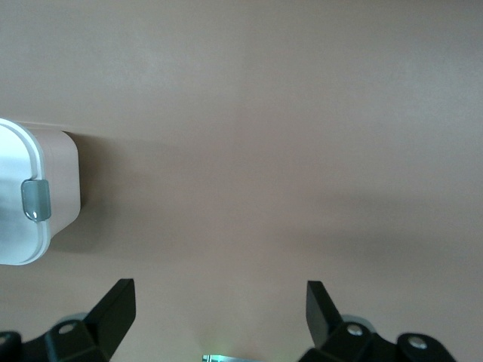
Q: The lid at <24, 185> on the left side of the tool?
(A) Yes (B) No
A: A
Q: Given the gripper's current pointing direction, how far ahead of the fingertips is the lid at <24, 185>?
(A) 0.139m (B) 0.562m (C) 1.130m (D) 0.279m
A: D
